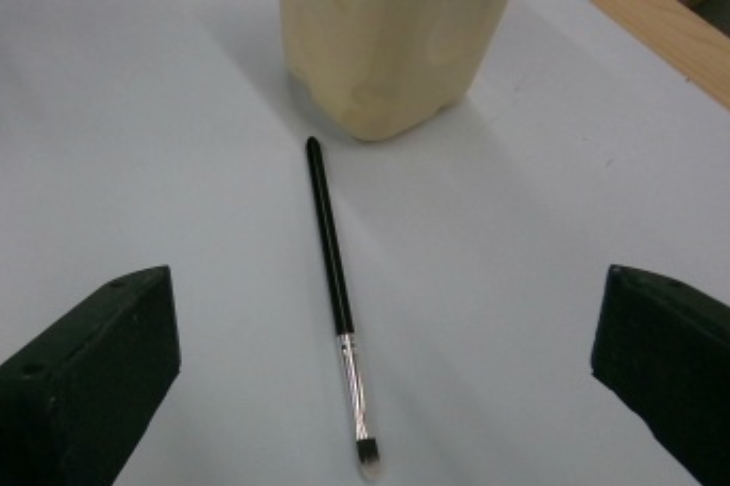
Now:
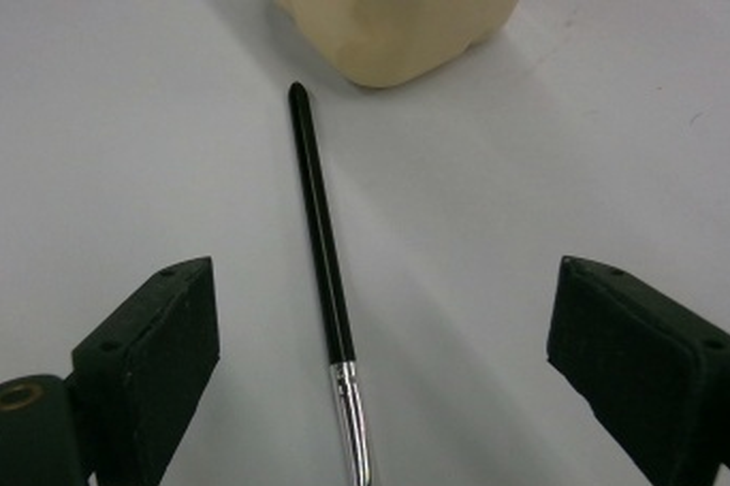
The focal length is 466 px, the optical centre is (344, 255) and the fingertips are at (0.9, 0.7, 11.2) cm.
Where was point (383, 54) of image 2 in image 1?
[375, 114]
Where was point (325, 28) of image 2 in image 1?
[331, 96]
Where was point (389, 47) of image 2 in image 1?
[380, 115]
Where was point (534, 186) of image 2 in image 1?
[493, 214]
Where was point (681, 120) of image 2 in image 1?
[602, 163]
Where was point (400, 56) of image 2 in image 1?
[388, 120]
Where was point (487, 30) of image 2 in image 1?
[454, 96]
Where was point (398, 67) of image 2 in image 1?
[387, 127]
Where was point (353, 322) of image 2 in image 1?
[353, 307]
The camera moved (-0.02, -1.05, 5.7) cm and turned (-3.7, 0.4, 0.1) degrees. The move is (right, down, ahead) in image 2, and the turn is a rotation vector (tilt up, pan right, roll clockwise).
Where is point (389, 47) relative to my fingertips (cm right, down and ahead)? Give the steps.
Match in image 1: (380, 115)
Lens distortion: small
With the camera's turn undone = (380, 115) rotated by (3.7, -0.4, -0.1) degrees = (377, 82)
Parallax in y = 82 - 47 = 35 px
Pixels from centre = 82 - 255 = -173 px
Depth = (focal length * move down - pixels from centre * move ahead) / parallax = (466 * (-1.05) - (-173) * 5.7) / 35 = (-489.3 - (-986.1)) / 35 = 496.8 / 35 = 14.2 cm
Right of the camera = (x - centre x) * depth / focal length = (389 - 344) * 14.2 / 466 = 1.4 cm
Down from the camera = (y - centre y) * depth / focal length = (47 - 255) * 14.2 / 466 = -6.3 cm
Offset = (right, down, depth) - fingertips = (1.4, -6.3, 14.2) - (0.9, 0.7, 11.2) = (0.5, -7.0, 3.0) cm
Is that point where the fingertips would close? no
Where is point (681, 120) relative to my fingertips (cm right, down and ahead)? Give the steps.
Match in image 1: (602, 163)
Lens distortion: small
With the camera's turn undone = (602, 163) rotated by (3.7, -0.4, -0.1) degrees = (601, 131)
Parallax in x = 601 - 681 = -80 px
Pixels from centre = 601 - 344 = 257 px
Depth = (focal length * move right - pixels from centre * move ahead) / parallax = (466 * (-0.02) - 257 * 5.7) / (-80) = (-9.32 - 1464.9) / (-80) = -1474.22 / (-80) = 18.4 cm
Right of the camera ~ 13.5 cm
Down from the camera ~ -5.4 cm
Offset = (right, down, depth) - fingertips = (13.5, -5.4, 18.4) - (0.9, 0.7, 11.2) = (12.6, -6.1, 7.2) cm
Is that point where the fingertips would close? no
